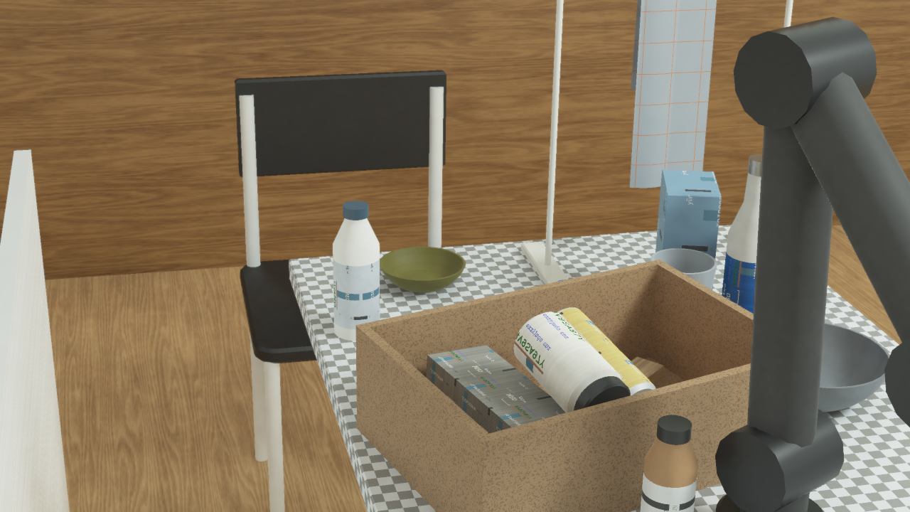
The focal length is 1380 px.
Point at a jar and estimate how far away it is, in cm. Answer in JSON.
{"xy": [566, 363], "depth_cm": 129.0}
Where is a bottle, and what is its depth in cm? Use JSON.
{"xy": [670, 468], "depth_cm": 120.7}
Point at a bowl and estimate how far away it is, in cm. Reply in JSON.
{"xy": [422, 268], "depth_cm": 182.0}
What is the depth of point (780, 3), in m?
4.04
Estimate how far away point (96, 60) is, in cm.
368.0
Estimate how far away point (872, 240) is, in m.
1.02
